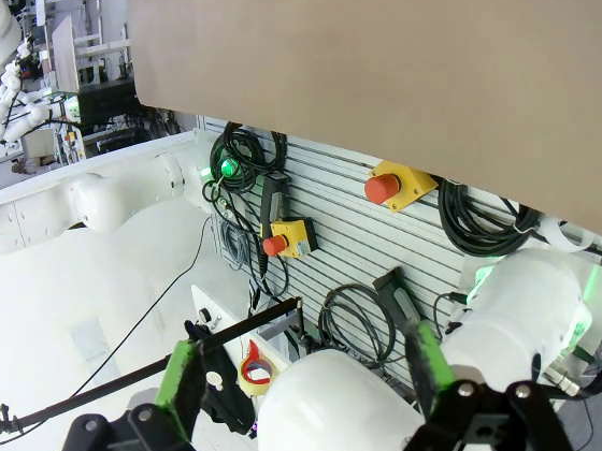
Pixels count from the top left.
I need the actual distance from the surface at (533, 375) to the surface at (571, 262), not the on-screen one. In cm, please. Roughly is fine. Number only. 17
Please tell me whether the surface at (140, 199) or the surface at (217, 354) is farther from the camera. surface at (217, 354)
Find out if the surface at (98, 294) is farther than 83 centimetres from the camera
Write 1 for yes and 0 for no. 1
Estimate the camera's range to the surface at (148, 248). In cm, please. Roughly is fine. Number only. 203
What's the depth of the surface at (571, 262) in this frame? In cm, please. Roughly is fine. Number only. 41
